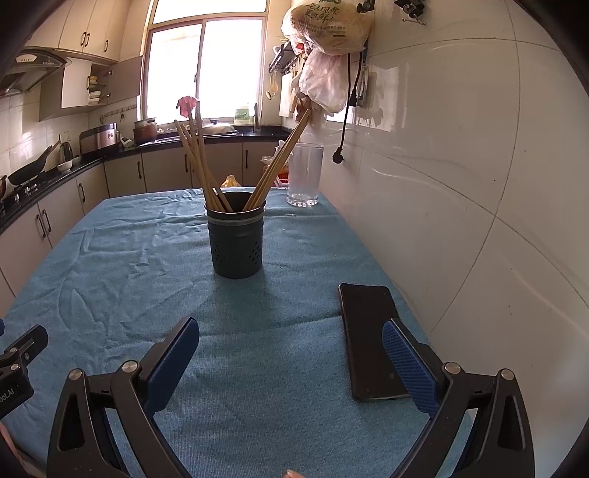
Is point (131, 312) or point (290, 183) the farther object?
point (290, 183)

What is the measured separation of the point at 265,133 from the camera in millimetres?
1445

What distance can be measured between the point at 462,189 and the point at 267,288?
0.35 m

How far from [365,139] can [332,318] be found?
20.87 inches

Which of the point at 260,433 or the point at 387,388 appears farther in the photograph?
the point at 387,388

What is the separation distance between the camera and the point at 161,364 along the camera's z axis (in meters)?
0.07

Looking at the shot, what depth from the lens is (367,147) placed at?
0.56m

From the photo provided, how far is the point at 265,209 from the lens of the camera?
1.627ft

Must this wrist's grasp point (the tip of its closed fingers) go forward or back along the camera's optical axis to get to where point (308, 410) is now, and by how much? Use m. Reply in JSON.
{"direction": "forward", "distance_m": 0.035}

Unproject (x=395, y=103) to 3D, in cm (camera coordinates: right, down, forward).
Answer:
(24.6, -35.4, 39.8)

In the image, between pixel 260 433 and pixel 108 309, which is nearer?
pixel 260 433

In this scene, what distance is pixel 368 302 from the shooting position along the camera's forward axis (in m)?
0.27

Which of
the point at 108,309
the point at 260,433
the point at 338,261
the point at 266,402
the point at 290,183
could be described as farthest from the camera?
the point at 290,183

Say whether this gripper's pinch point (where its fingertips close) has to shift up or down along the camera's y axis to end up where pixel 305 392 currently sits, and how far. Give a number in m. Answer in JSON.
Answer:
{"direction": "down", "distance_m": 0.091}

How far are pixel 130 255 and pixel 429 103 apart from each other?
2.038 feet

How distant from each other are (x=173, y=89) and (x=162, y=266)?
206.9cm

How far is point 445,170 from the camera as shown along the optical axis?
0.31 meters

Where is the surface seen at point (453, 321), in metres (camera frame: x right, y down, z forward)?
(0.288, 0.119, 0.309)

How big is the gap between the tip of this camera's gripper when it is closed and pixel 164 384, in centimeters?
8.1

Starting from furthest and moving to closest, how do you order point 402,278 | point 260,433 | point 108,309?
point 402,278, point 108,309, point 260,433

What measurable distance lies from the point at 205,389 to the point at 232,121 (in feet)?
6.78

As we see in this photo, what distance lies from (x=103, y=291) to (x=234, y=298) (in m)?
0.21

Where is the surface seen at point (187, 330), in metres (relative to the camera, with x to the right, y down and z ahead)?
(-0.049, 0.037, 0.096)

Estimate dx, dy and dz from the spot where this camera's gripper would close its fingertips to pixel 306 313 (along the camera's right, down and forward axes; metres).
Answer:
(0.019, 0.034, 0.135)

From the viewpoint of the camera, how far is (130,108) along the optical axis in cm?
133.4

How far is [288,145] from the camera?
0.26 metres

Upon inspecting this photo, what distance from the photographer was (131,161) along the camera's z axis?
1.20 m
